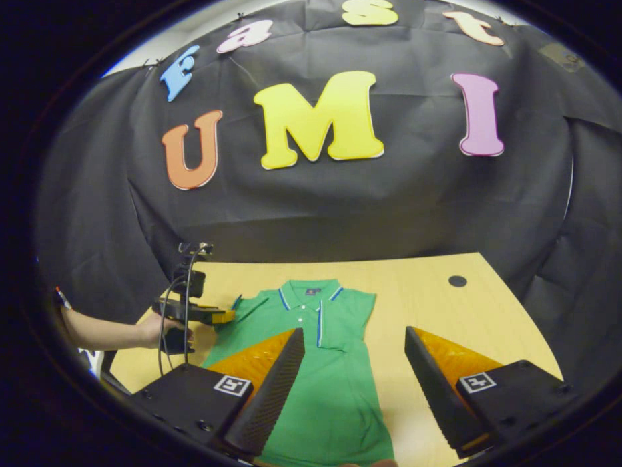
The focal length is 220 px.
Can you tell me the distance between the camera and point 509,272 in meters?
0.55

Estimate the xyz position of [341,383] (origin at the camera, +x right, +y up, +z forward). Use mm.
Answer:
(38, -299, 290)

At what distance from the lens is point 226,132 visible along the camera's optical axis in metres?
0.58

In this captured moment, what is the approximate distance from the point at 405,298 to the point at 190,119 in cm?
93.9

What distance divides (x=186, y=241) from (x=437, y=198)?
0.93 m

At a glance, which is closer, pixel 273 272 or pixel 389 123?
pixel 389 123

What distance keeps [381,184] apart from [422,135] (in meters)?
0.19

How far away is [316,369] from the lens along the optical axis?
0.33 meters

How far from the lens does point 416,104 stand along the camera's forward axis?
1.391 ft

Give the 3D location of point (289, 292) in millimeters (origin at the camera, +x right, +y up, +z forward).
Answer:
(-61, -182, 566)

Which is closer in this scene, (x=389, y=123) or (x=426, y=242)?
(x=389, y=123)

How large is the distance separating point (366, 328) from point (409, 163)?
0.48 metres

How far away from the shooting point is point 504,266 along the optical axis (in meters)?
0.55

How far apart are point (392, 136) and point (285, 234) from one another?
45.5 centimetres

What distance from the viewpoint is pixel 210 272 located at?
74.7 cm

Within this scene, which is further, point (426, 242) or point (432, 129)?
point (426, 242)

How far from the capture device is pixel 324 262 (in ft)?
2.30

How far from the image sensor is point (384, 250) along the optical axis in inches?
25.32

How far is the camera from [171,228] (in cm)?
77.5

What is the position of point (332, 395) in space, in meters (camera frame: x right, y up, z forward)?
(0.019, -0.313, 0.266)

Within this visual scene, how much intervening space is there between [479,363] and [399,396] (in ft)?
0.96
